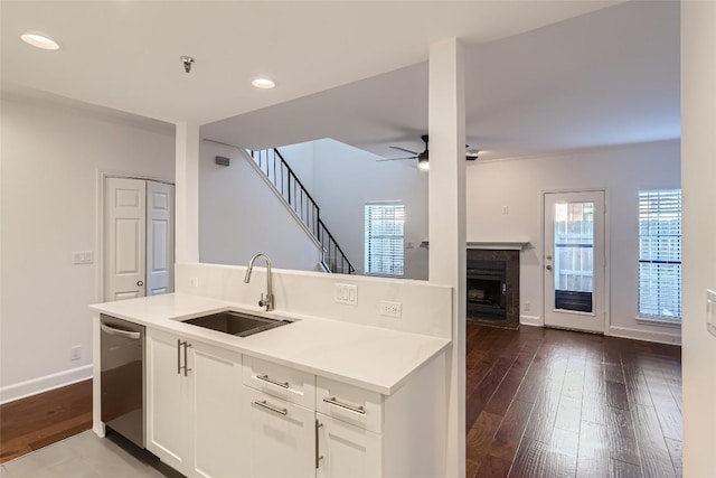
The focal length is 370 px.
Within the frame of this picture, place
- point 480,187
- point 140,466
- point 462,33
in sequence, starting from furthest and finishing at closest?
point 480,187, point 140,466, point 462,33

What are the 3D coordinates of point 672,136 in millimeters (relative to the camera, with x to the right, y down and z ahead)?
(3764, -1230, 4379)

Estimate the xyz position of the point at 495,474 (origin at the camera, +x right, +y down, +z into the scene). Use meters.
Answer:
(0.80, 1.37, 2.14)

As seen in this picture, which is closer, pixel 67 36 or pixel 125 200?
pixel 67 36

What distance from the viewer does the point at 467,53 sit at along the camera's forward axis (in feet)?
7.44

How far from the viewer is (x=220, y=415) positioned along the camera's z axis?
5.89 feet

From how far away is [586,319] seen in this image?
17.1 feet

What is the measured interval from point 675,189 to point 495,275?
97.0 inches

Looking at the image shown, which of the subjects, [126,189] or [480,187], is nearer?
[126,189]

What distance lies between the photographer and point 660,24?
2.00m

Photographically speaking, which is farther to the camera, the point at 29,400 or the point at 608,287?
the point at 608,287

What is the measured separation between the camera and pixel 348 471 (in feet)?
4.46

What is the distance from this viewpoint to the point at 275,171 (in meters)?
6.75

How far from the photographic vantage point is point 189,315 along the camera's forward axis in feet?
7.59

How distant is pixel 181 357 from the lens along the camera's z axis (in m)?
1.97

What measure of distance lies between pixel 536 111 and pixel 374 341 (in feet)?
9.43

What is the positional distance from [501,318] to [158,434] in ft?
16.0

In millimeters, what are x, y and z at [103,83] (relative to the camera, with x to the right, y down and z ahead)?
(-1601, -978, 2305)

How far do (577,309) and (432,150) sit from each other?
185 inches

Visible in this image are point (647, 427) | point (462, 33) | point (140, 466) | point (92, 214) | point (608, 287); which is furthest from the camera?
point (608, 287)

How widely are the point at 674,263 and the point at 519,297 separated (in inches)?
74.9

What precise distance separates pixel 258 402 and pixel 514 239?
5.05 metres

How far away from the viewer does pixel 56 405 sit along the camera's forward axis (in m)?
2.96
